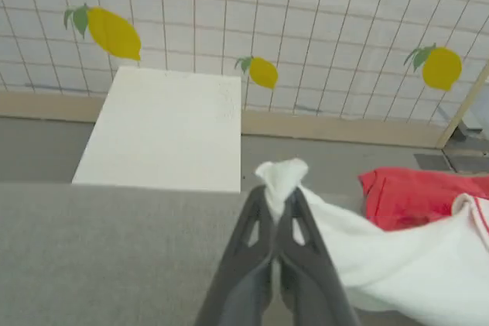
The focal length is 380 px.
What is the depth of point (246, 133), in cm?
81.5
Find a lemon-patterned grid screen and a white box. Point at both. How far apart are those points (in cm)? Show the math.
Lemon-patterned grid screen: pixel (202, 7), depth ~ 60.9 cm
White box: pixel (163, 130), depth ~ 58.8 cm
Difference across the image ~ 20.9 cm
Depth difference = 60.9 - 58.8 = 2.1 cm
Distance = sqrt(difference across the image**2 + depth difference**2) = sqrt(20.9**2 + 2.1**2) = 21.0 cm
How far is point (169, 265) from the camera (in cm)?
19.6
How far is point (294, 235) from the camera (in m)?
0.086
